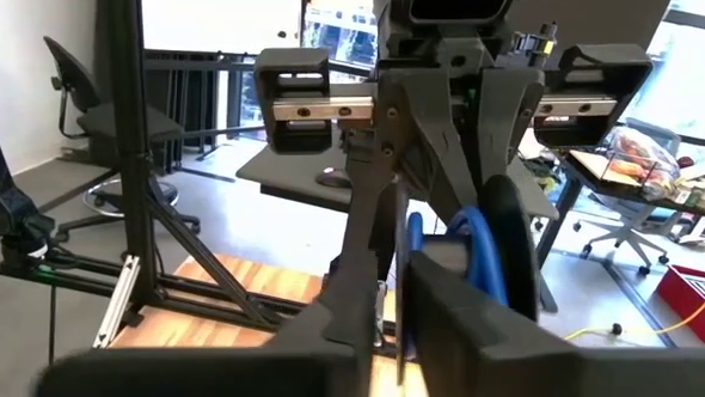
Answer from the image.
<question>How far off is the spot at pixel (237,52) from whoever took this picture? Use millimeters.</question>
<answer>2895</answer>
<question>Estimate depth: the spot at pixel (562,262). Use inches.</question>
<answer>112.0</answer>
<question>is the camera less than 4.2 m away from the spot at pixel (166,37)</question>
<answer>yes</answer>
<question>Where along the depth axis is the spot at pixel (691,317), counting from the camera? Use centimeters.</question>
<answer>232.3</answer>
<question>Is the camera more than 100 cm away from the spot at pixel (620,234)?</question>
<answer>yes</answer>
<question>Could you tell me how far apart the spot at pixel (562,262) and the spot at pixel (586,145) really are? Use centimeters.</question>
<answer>303.4</answer>
